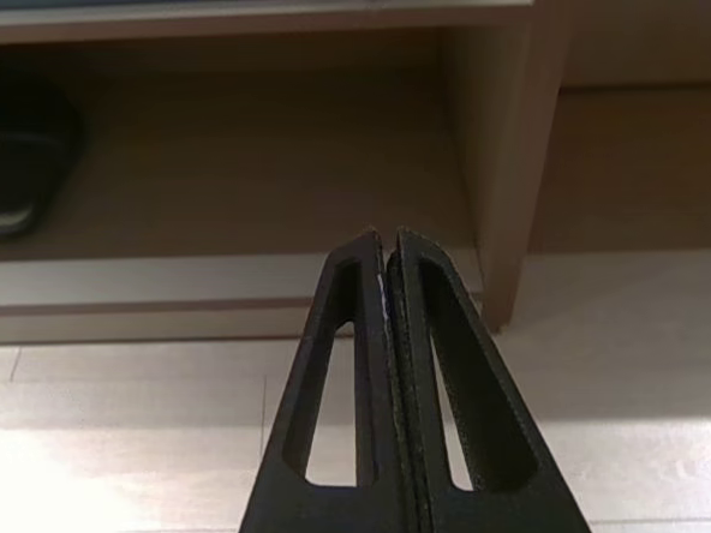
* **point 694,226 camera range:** 109.0 centimetres.
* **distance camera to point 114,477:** 82.7 centimetres.
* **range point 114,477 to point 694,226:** 81.6 centimetres.
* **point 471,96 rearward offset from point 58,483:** 14.5 centimetres.
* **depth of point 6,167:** 97.8 centimetres.
